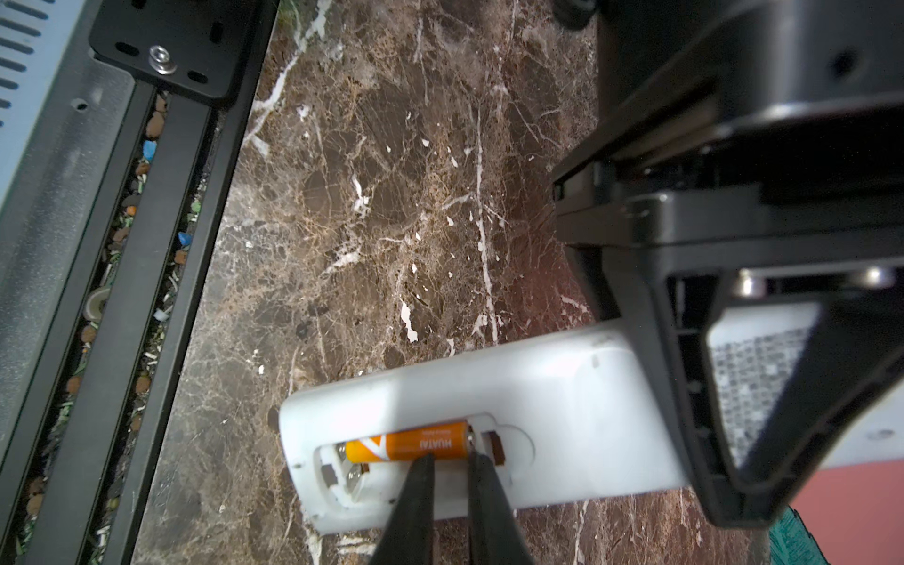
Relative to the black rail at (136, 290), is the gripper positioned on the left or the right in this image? right
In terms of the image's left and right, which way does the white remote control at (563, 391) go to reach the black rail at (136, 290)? left
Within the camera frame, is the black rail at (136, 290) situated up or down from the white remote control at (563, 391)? up
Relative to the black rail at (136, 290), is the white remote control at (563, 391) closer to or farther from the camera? closer
